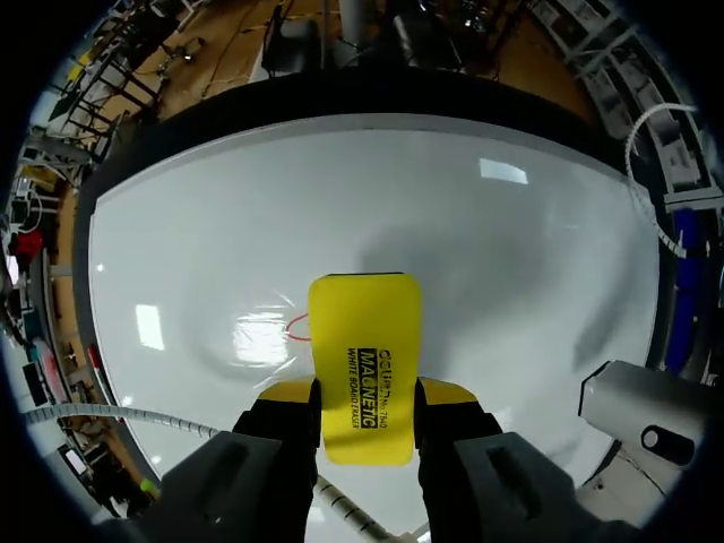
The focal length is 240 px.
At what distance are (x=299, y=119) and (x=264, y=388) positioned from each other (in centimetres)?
21.8

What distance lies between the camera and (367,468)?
170mm

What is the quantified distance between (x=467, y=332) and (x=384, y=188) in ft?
0.390

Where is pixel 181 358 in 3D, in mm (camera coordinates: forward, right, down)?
(166, -177, 77)

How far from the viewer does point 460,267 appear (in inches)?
6.24

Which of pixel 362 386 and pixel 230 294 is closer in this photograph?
pixel 362 386

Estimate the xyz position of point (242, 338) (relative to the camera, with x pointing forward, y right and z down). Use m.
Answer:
(0.163, -0.098, 0.048)

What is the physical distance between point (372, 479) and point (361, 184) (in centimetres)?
26.1

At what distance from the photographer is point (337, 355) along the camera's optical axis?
93 millimetres

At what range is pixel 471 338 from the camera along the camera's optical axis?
0.161 meters

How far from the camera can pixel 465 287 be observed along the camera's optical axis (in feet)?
0.522

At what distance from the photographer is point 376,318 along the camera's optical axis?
9.1 cm

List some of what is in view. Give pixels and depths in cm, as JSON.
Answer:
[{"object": "eraser", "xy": [365, 362], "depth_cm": 9.3}]

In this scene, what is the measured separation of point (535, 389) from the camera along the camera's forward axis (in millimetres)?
164

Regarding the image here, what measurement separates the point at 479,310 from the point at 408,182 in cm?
10.4

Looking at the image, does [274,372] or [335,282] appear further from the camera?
[274,372]

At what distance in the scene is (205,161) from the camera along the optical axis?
0.156 meters

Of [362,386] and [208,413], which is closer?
[362,386]
